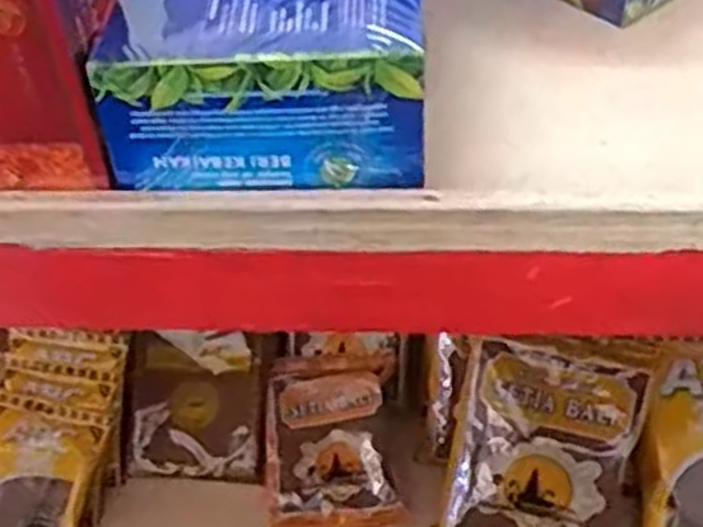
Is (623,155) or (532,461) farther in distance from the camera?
(532,461)

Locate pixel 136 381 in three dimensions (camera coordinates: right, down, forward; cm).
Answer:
(-17.1, 9.4, 71.7)

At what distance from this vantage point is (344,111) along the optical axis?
300mm

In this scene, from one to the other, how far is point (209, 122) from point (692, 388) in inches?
18.09

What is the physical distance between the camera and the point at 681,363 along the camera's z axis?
0.648 meters

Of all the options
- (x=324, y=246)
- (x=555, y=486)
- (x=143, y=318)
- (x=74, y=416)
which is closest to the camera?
(x=324, y=246)

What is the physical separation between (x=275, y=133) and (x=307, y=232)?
0.123ft

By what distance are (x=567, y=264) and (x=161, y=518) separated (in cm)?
47.7

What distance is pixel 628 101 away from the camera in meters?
0.362

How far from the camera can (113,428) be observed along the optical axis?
69.6 centimetres

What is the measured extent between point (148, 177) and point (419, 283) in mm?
105

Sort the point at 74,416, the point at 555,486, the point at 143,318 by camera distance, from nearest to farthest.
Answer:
the point at 143,318 < the point at 555,486 < the point at 74,416

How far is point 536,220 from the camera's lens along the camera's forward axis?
1.028ft

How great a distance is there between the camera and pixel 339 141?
0.309 metres

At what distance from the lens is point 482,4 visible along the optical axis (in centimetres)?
41.0

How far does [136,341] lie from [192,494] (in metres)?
0.128

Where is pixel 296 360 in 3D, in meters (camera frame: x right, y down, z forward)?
(-0.045, 0.079, 0.740)

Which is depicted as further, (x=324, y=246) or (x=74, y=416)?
(x=74, y=416)

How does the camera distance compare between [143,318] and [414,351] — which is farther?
[414,351]

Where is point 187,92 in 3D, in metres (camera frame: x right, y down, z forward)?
(-0.053, -0.055, 0.297)

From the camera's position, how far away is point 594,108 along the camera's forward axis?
359mm

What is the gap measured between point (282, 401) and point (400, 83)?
46.9cm

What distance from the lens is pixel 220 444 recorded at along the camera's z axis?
0.717 metres
